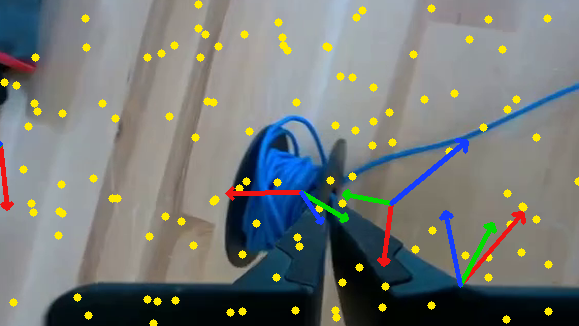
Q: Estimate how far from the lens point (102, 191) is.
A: Around 21.7 centimetres.
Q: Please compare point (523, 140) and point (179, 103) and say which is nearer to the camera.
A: Point (523, 140).
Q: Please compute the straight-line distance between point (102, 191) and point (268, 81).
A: Around 13.0 centimetres.
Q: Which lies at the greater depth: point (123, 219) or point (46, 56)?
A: Point (46, 56).
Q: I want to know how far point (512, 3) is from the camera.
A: Around 17.1 centimetres.
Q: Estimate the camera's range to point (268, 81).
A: Around 19.9 centimetres.
